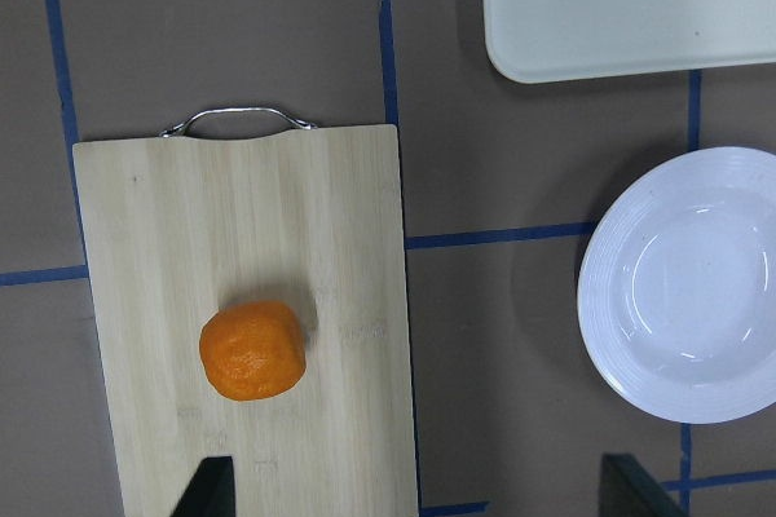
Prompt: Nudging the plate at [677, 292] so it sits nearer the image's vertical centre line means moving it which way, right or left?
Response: left

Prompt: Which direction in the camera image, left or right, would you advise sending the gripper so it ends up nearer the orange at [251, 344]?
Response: left

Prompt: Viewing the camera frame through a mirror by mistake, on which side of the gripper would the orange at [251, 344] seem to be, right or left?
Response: right

